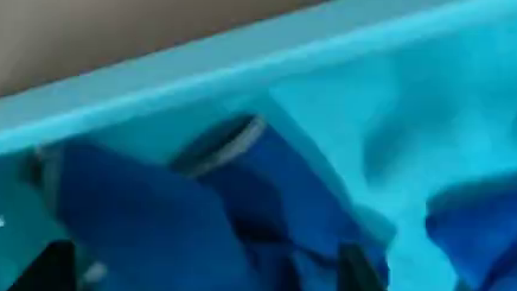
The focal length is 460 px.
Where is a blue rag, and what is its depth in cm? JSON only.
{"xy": [219, 252], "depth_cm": 15.1}
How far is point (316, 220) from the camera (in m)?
0.169
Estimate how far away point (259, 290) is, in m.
0.157
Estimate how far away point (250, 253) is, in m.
0.163
